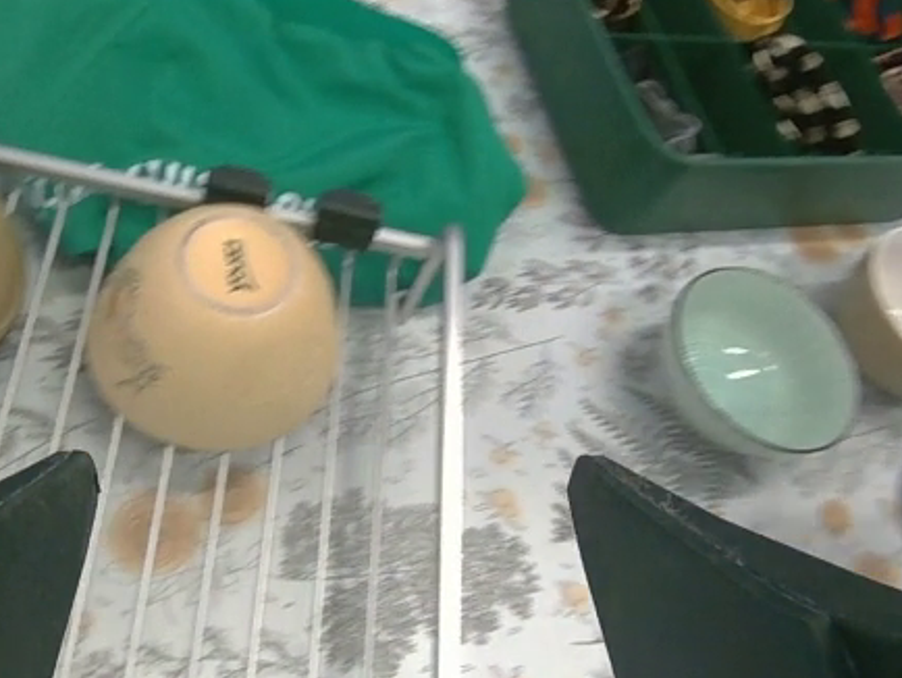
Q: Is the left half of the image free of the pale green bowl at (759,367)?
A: Yes.
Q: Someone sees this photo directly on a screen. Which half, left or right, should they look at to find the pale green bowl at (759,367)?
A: Right.
